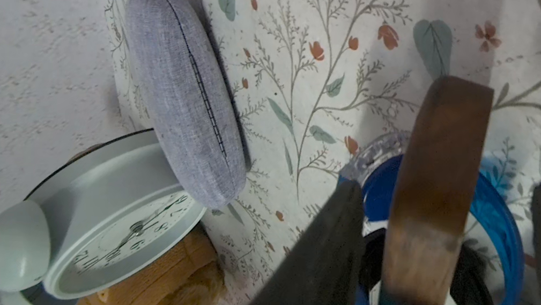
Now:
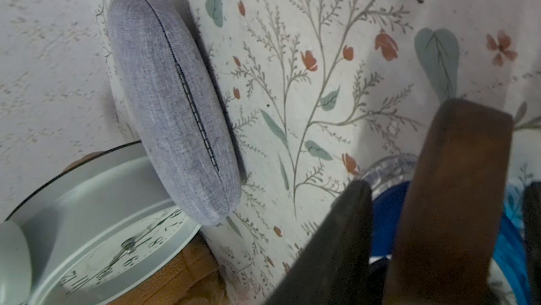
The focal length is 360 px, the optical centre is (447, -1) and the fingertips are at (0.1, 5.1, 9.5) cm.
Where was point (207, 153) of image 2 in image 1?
[216, 139]
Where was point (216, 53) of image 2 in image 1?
[227, 45]
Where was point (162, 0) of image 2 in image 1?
out of view
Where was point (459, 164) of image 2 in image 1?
[449, 121]
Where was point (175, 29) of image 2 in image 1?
[189, 22]
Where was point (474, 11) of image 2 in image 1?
[465, 4]
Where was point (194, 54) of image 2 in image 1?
[206, 46]
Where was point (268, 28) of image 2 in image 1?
[279, 21]
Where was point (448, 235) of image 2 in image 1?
[439, 174]
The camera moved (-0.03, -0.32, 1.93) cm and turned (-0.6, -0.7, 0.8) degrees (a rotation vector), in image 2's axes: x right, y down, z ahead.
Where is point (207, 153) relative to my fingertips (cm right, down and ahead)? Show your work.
Match in image 1: (216, 139)
Lens distortion: small
Corrected for the turn = (216, 139) rotated by (0.6, 0.7, -0.8) degrees = (225, 137)
Parallax in x = 225 - 207 = 18 px
Pixels from centre = 225 - 447 = -222 px
Depth = (focal length * move right - pixels from centre * move ahead) / parallax = (360 * (-0.03) - (-222) * 1.93) / 18 = (-10.8 - (-428.46)) / 18 = 417.66 / 18 = 23.2 cm
Right of the camera ~ -15.5 cm
Down from the camera ~ 9.3 cm
Offset = (right, down, depth) - fingertips = (-15.5, 9.3, 23.2) - (0.1, 5.1, 9.5) = (-15.6, 4.2, 13.7) cm
Is that point where the fingertips would close? no
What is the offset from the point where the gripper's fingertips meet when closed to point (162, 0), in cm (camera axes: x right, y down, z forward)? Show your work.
Match in image 1: out of view, so can't triangulate
Depth ~ 22.2 cm
Right of the camera = (x - centre x) * depth / focal length = (162 - 447) * 22.2 / 360 = -17.6 cm
Down from the camera = (y - centre y) * depth / focal length = (0 - (-1)) * 22.2 / 360 = 0.1 cm
Offset = (right, down, depth) - fingertips = (-17.6, 0.1, 22.2) - (0.1, 5.1, 9.5) = (-17.7, -5.0, 12.7) cm
Is that point where the fingertips would close? no
